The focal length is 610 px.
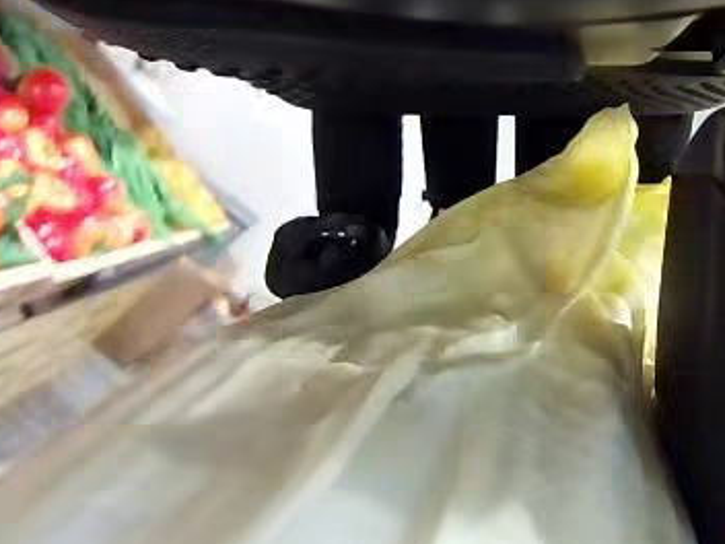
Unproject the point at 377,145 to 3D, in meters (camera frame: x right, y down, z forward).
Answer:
(0.003, -0.025, 0.121)

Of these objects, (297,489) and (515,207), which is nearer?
(297,489)

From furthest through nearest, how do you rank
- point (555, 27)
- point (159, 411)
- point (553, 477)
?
point (159, 411) > point (553, 477) > point (555, 27)

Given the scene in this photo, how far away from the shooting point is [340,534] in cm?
6.9

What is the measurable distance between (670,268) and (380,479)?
0.138 feet

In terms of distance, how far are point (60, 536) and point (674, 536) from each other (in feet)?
0.22

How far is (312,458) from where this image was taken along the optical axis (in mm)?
77

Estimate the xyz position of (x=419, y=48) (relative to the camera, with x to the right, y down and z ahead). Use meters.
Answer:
(0.005, -0.021, 0.056)

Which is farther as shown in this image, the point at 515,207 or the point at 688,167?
the point at 515,207

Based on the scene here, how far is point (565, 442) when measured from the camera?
73 millimetres

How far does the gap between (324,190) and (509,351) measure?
6.0cm

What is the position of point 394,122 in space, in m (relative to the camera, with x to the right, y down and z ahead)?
(0.006, -0.029, 0.119)

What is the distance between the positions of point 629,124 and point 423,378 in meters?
0.05

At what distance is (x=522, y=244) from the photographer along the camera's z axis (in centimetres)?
9.5

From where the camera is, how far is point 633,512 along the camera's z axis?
0.07m

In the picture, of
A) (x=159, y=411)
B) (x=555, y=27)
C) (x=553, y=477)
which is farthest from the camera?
(x=159, y=411)

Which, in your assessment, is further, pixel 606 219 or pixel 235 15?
pixel 606 219

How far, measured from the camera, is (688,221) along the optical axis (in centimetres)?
6.1

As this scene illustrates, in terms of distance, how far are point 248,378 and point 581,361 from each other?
4.7 centimetres

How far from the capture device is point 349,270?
115 millimetres

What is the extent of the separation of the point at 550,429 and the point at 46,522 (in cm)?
5.8

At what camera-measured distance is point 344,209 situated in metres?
0.13

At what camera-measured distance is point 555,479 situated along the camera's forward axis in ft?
0.23
